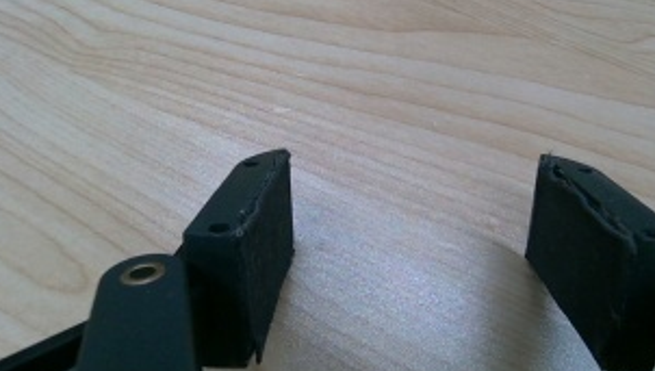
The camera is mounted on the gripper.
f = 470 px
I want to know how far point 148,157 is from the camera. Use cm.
12.5cm.

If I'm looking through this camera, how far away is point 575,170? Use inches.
3.1in.

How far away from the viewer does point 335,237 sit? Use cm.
11.0cm.

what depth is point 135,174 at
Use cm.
12.2cm.

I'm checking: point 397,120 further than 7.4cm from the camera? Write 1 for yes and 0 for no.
1

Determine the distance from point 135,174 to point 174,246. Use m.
0.024m.

